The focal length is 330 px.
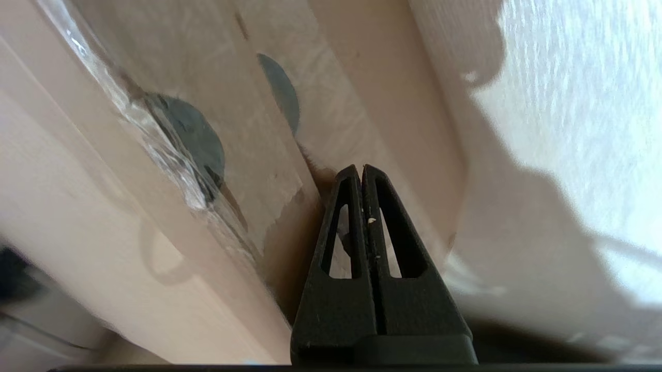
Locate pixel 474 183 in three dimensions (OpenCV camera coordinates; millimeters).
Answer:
(120, -3, 281)

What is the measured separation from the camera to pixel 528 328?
18.00 inches

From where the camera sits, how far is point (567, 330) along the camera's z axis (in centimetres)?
42.0

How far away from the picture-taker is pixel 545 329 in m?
0.441

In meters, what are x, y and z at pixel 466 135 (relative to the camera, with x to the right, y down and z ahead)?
(0.099, -0.038, 0.246)

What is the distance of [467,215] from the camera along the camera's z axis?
319 millimetres

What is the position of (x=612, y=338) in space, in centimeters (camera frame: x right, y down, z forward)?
(33.2, 17.9, 39.1)

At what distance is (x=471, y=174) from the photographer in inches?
10.82

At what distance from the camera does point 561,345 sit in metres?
0.454

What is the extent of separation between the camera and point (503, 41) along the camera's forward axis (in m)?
0.185

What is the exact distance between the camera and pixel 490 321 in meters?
0.481

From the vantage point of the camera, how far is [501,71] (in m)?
0.198
